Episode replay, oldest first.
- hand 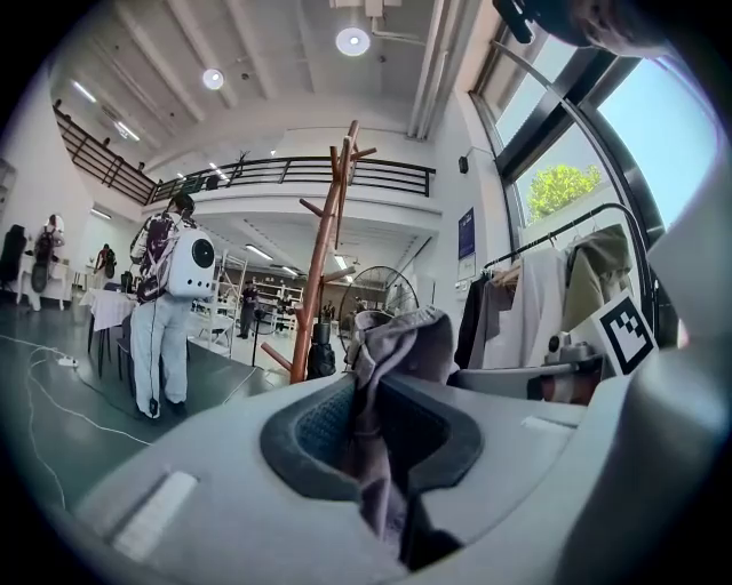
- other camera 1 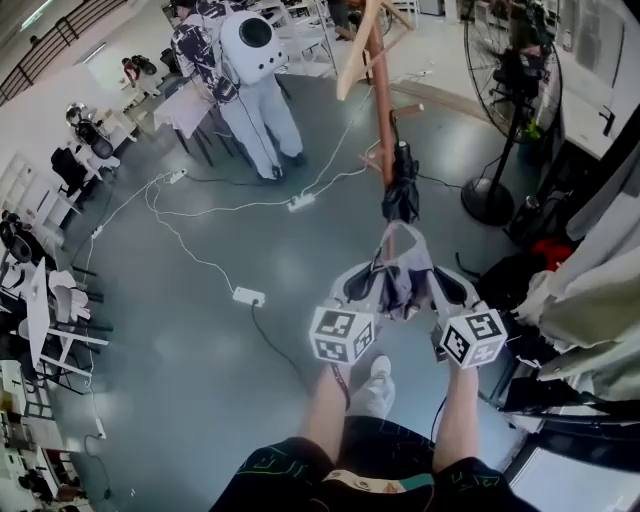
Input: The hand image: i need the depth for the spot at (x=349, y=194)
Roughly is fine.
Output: The distance between the lens and the spot at (x=349, y=194) is 2.3 m.
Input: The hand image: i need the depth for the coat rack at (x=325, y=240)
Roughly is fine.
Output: In camera coordinates, the coat rack at (x=325, y=240) has a depth of 0.4 m.
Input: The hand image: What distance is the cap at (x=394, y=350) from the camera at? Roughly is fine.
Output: The distance from the camera to the cap at (x=394, y=350) is 0.1 m.
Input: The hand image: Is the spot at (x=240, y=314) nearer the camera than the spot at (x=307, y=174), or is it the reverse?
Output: The nearer to the camera, of the spot at (x=240, y=314) and the spot at (x=307, y=174), is the spot at (x=307, y=174).
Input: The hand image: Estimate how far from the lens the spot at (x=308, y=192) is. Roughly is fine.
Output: The camera sees the spot at (x=308, y=192) at a depth of 2.3 m.
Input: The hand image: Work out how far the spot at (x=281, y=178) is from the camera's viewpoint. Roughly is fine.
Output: From where the picture was taken, the spot at (x=281, y=178) is about 2.6 m away.
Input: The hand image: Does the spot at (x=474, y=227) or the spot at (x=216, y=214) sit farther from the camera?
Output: As for the spot at (x=474, y=227) and the spot at (x=216, y=214), the farther away is the spot at (x=216, y=214).
